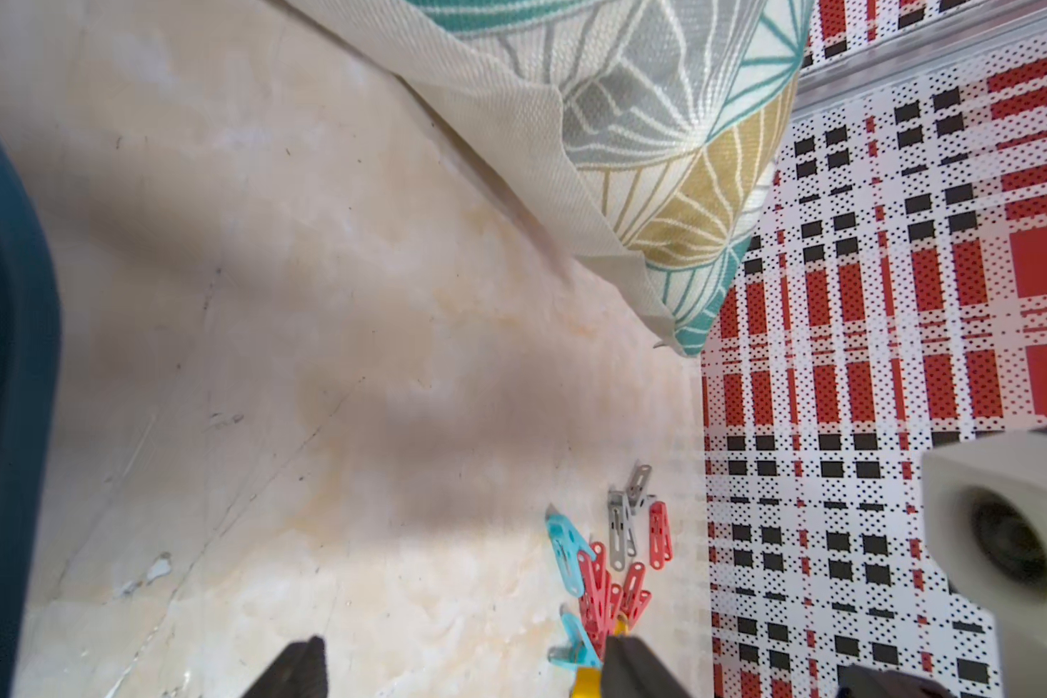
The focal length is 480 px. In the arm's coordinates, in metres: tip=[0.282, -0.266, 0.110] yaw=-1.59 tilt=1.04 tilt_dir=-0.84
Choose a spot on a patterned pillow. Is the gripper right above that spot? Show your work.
Patterned pillow: at (614, 82)
Where the gripper would land: (226, 591)
Gap right in the image ≈ 0.056 m
Gap up in the image ≈ 0.148 m
Image right, in the arm's axes = (cos(yaw), sin(yaw)) = (cos(-1.59), sin(-1.59)) = (-0.019, -1.000)
Image up, in the arm's axes = (-sin(yaw), cos(yaw)) = (1.000, -0.019)
Move = gap right * image right + gap up * image up = 0.056 * (-0.019, -1.000) + 0.148 * (1.000, -0.019) = (0.147, -0.059) m
New position = tip + move = (0.282, -0.266) + (0.147, -0.059) = (0.429, -0.325) m
Distance to move = sqrt(0.147^2 + (-0.059)^2) = 0.158 m
Lined up (within 0.02 m)? 0.158 >= 0.02, so no
